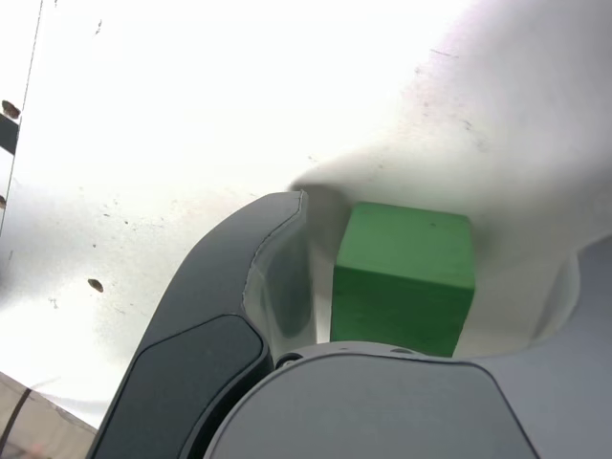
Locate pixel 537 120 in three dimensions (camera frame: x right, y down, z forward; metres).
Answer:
(0.069, -0.033, 0.109)

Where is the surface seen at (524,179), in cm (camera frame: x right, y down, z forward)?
(7.2, -1.6, 12.0)

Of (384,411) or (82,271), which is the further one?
(82,271)

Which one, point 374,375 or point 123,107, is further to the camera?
point 123,107

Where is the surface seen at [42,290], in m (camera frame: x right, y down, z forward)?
(-0.171, 0.040, 0.243)

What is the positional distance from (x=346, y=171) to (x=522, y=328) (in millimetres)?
99

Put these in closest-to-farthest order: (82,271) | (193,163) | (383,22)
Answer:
1. (383,22)
2. (193,163)
3. (82,271)

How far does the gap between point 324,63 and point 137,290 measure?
0.542 ft

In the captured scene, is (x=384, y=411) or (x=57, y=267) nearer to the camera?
(x=384, y=411)

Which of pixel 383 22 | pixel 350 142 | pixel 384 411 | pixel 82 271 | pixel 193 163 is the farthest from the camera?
pixel 82 271

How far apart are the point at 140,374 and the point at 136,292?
164 mm

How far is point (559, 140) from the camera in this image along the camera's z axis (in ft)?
0.363

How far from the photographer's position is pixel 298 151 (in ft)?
0.447

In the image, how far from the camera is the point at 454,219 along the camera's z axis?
5.11 inches

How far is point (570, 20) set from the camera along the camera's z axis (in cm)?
9.5

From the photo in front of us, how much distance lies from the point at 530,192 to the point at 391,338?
0.066 meters

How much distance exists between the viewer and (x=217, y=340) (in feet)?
0.230

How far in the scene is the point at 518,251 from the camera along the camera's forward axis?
0.441 feet

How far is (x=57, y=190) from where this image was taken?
184mm

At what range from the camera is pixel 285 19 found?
113mm

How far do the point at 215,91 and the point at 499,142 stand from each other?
9.6 centimetres

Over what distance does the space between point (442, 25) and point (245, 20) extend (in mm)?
59

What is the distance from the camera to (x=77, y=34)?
0.439 feet
